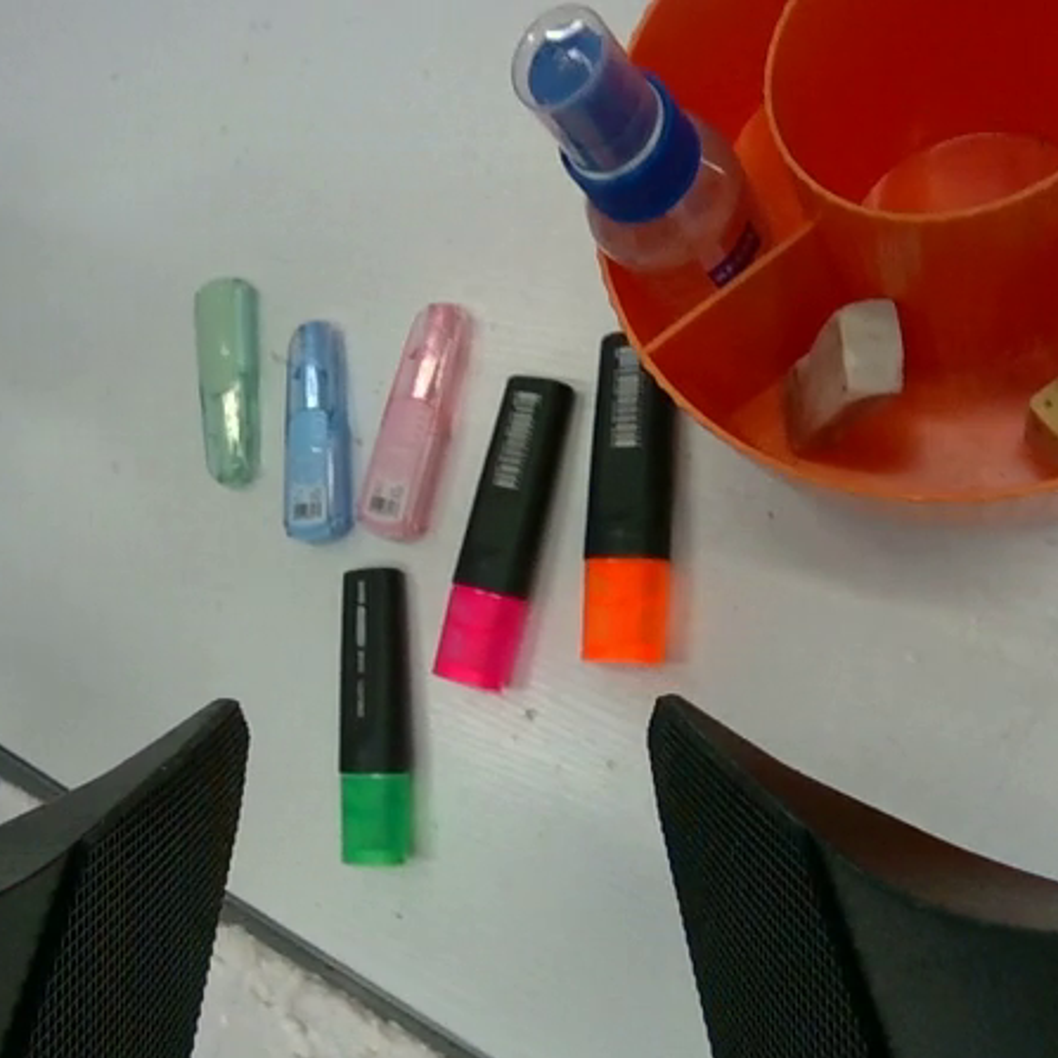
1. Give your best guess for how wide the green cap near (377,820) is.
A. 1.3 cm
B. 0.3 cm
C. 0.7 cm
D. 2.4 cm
D
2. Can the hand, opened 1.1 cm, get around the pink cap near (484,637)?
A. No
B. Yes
A
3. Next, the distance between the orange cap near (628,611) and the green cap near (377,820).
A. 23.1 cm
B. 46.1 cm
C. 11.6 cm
C
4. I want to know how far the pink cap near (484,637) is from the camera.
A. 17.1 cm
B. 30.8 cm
B
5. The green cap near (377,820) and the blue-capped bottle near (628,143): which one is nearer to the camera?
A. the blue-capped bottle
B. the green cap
A
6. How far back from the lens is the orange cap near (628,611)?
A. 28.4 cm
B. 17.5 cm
A
